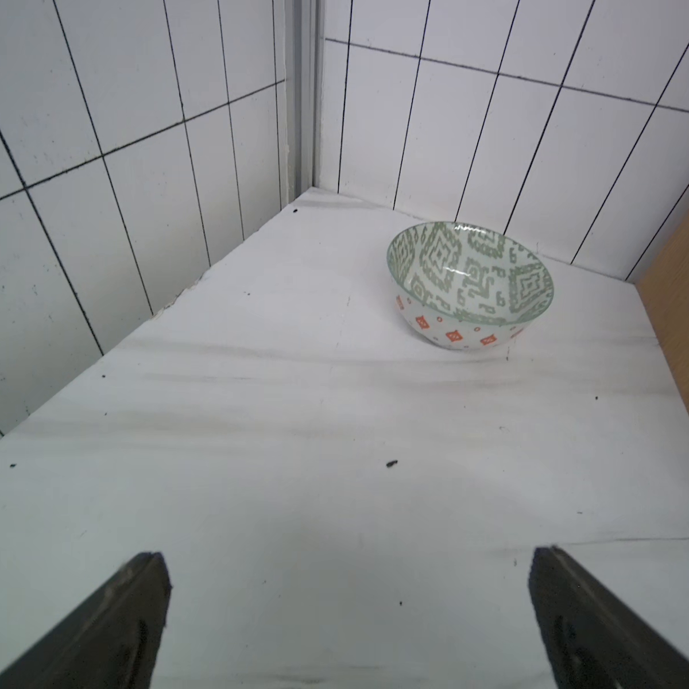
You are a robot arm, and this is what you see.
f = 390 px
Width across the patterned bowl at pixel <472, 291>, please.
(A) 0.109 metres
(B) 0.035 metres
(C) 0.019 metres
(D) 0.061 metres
A
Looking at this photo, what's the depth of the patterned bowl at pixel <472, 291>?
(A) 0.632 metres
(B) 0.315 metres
B
